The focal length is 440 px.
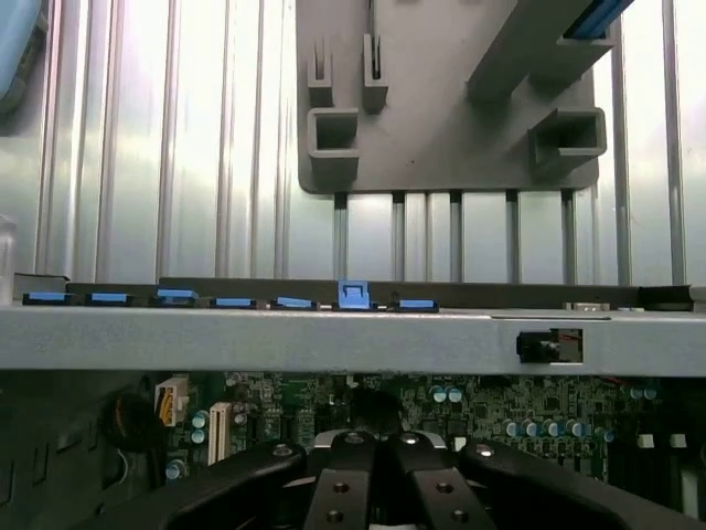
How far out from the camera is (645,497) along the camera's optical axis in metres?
0.269

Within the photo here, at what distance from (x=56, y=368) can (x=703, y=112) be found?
1.370 ft

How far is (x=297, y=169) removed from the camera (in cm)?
30.0

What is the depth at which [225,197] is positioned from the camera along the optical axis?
0.297 metres

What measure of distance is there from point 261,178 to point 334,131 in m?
0.062

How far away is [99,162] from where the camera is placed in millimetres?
294

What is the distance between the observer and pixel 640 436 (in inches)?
10.10

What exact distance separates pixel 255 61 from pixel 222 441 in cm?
25.4

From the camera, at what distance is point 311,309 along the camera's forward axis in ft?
0.460

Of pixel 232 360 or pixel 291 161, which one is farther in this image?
pixel 291 161

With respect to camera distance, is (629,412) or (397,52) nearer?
(629,412)

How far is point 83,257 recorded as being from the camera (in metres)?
0.289

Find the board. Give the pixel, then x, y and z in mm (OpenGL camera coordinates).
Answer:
(530,403), at (112, -84, -272)

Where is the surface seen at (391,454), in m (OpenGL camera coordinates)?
(0.010, -0.046, -0.107)

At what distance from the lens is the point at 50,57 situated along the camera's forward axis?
0.299m

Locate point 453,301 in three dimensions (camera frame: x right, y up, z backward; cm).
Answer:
(6.6, -2.1, -28.1)

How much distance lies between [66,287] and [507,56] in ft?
1.024
